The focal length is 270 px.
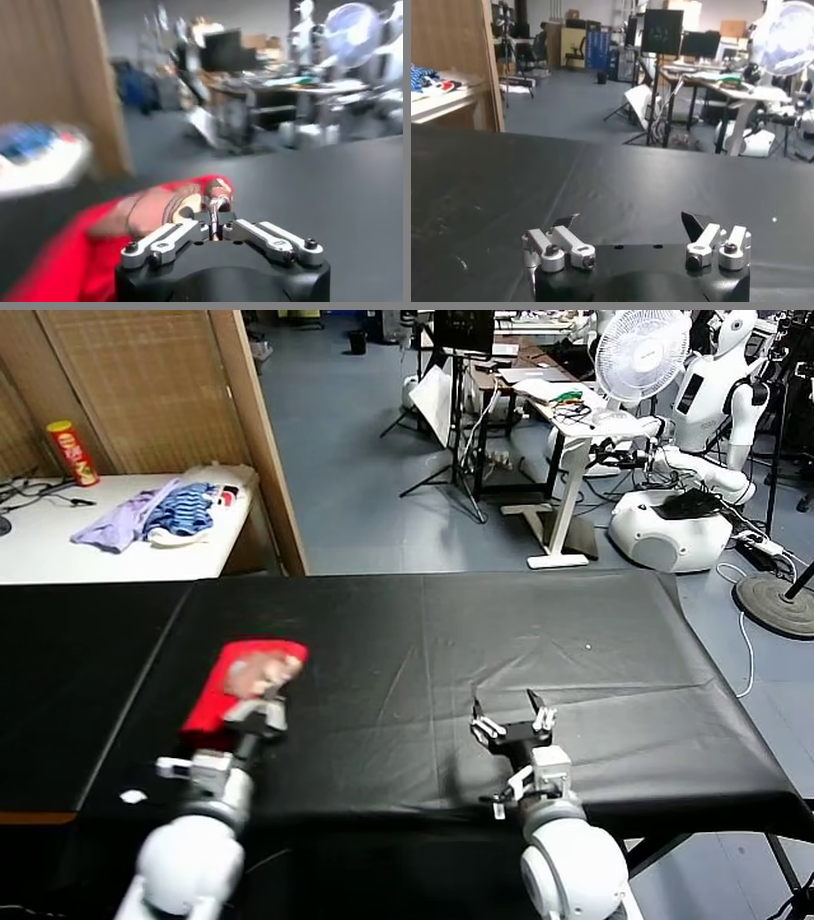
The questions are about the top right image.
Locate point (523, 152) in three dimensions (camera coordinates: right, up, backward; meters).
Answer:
(-0.192, -0.003, -0.592)

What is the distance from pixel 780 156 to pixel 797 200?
8.652 ft

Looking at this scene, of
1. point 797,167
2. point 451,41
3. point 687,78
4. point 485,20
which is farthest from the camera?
point 687,78

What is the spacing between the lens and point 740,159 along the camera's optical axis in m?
0.628

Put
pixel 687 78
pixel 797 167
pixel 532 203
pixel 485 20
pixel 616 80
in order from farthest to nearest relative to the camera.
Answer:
pixel 616 80 → pixel 687 78 → pixel 485 20 → pixel 797 167 → pixel 532 203

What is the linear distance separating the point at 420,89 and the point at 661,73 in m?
1.892

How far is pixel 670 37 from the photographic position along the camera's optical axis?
2035 mm

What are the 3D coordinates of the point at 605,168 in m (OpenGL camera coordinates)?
(-0.013, -0.036, -0.549)

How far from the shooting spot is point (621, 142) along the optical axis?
2.872 metres

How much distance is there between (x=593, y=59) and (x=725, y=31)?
333.9 cm

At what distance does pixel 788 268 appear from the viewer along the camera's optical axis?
0.332 metres

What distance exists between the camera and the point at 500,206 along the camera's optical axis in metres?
0.416

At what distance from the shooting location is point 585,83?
5760 millimetres

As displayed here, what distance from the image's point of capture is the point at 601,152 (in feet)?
2.013

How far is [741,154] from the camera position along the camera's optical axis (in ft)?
8.736

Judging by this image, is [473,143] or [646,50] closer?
[473,143]

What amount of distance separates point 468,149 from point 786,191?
65.4 cm

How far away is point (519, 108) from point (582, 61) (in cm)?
403.9

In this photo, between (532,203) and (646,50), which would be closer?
(532,203)

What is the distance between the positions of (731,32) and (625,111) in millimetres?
4101

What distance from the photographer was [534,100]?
13.688 feet

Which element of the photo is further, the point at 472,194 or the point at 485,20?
the point at 485,20

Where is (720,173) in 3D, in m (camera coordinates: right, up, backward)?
(0.229, -0.048, -0.562)
